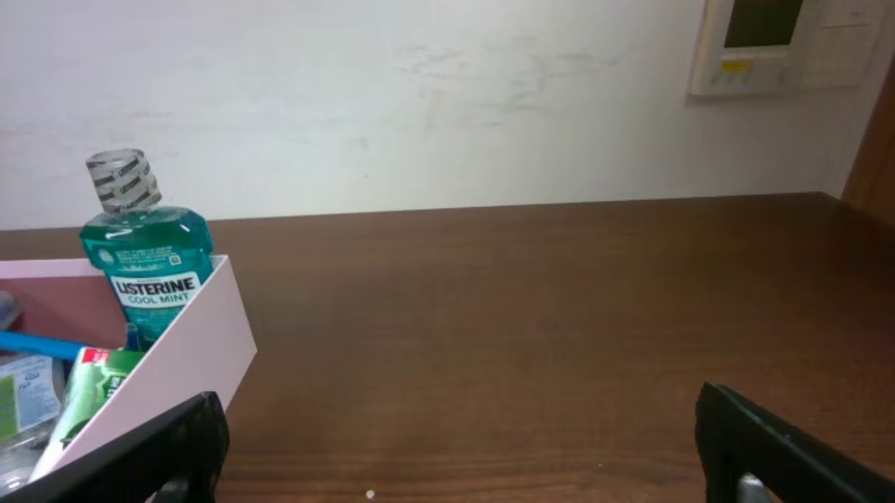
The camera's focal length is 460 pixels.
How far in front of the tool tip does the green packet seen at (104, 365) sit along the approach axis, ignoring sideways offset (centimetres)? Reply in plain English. In the pointing direction, the distance still to close between the jaws and the green packet seen at (104, 365) is 14.8 cm.
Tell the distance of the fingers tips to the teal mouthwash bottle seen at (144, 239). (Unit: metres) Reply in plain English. Distance from the claw tips to the teal mouthwash bottle seen at (144, 239) is estimated at 0.272 m.
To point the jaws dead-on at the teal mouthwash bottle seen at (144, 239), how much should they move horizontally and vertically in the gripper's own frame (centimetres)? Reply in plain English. Aligning the claw with the teal mouthwash bottle seen at (144, 239) in the end effector's frame takes 19.1 cm to the left and 4.1 cm down.
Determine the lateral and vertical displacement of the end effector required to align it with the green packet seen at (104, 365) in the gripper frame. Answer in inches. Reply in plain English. The in-plane displacement from the gripper axis to the green packet seen at (104, 365) amounts to 8.2 in to the left and 4.2 in down.
